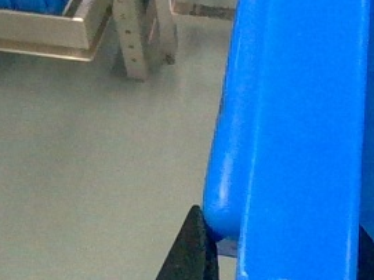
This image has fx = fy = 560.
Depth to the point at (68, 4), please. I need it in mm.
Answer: around 1024 millimeters
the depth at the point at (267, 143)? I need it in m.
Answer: around 0.073 meters
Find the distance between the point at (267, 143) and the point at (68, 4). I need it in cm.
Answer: around 101.0 centimeters
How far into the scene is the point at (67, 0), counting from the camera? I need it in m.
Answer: around 1.024 meters
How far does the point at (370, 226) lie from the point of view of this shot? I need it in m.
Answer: around 0.225 meters
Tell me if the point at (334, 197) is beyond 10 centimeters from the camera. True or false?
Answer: false
